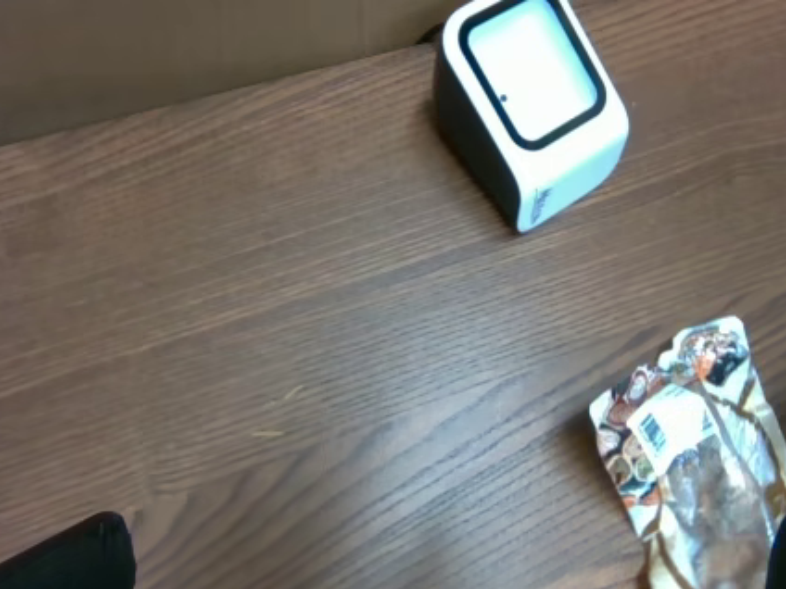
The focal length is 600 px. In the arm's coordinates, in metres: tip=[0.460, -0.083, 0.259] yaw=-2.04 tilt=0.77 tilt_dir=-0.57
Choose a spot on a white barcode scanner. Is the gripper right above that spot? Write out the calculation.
White barcode scanner: at (532, 117)
Where the gripper would land: (394, 533)
Gap right in the picture ≈ 0.071 m
Gap up in the picture ≈ 0.232 m
Picture right, in the arm's axes = (cos(yaw), sin(yaw)) = (cos(-2.04), sin(-2.04)) = (-0.452, -0.892)
Picture up, in the arm's axes = (-sin(yaw), cos(yaw)) = (0.892, -0.452)
Move = gap right × picture right + gap up × picture up = 0.071 × (-0.452, -0.892) + 0.232 × (0.892, -0.452) = (0.175, -0.168) m
Target = tip + move = (0.460, -0.083) + (0.175, -0.168) = (0.635, -0.251) m
Length of the move = √(0.175² + (-0.168)²) = 0.243 m
Lined up (within 0.02 m)? 0.243 ≥ 0.02, so no
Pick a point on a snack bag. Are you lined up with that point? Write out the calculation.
Snack bag: at (692, 451)
Where the gripper would land: (394, 533)
Gap right in the picture ≈ 0.184 m
Gap up in the picture ≈ 0.050 m
Picture right, in the arm's axes = (cos(yaw), sin(yaw)) = (cos(-2.04), sin(-2.04)) = (-0.452, -0.892)
Picture up, in the arm's axes = (-sin(yaw), cos(yaw)) = (0.892, -0.452)
Move = gap right × picture right + gap up × picture up = 0.184 × (-0.452, -0.892) + 0.050 × (0.892, -0.452) = (-0.039, -0.187) m
Target = tip + move = (0.460, -0.083) + (-0.039, -0.187) = (0.421, -0.270) m
Length of the move = √((-0.039)² + (-0.187)²) = 0.191 m
Lined up (within 0.02 m)? 0.191 ≥ 0.02, so no
